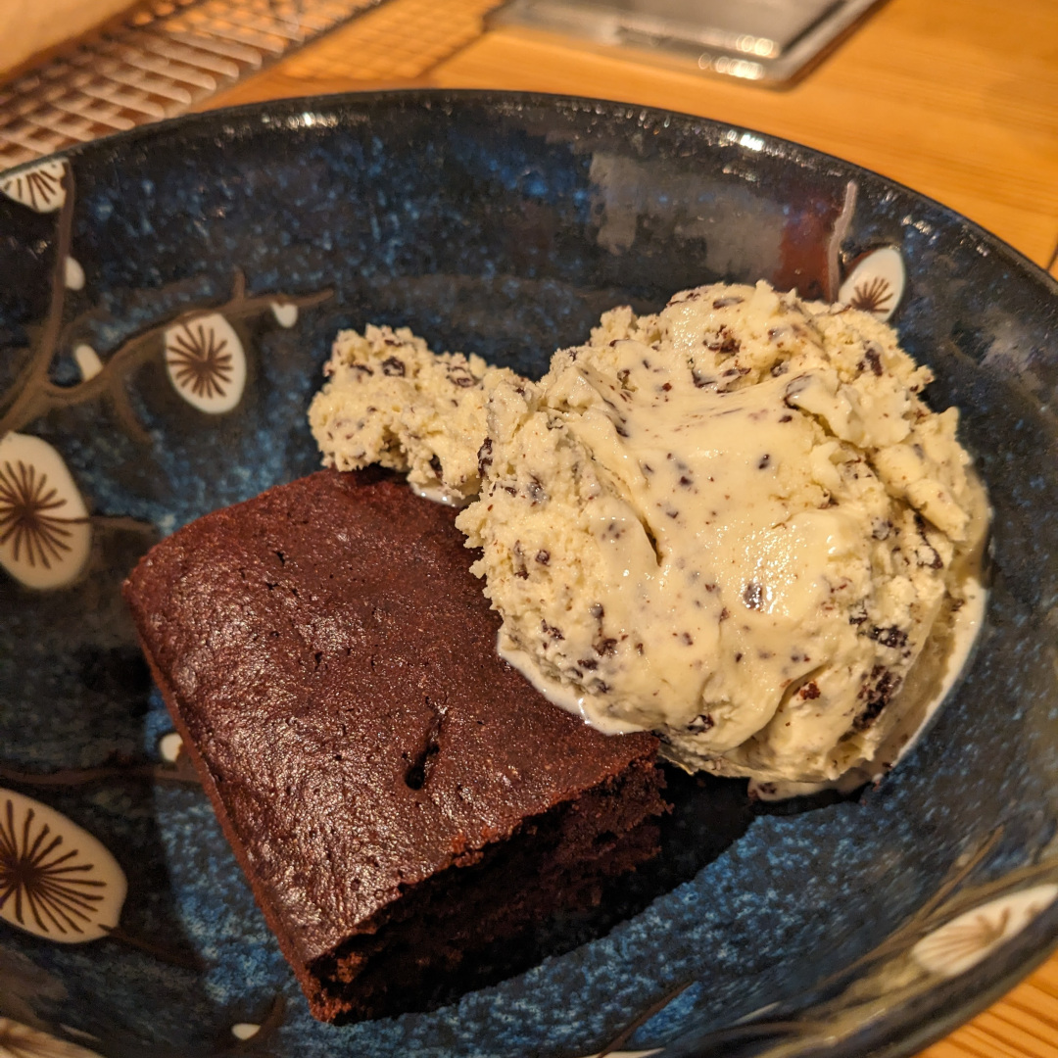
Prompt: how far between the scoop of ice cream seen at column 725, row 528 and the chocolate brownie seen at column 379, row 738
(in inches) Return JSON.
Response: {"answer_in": 2.0}

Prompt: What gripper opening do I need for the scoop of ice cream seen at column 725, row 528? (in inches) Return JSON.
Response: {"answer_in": 2.5}

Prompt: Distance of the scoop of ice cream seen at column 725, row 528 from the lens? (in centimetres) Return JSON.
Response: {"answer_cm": 14.6}

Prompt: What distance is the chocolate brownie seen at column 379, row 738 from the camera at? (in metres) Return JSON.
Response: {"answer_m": 0.150}

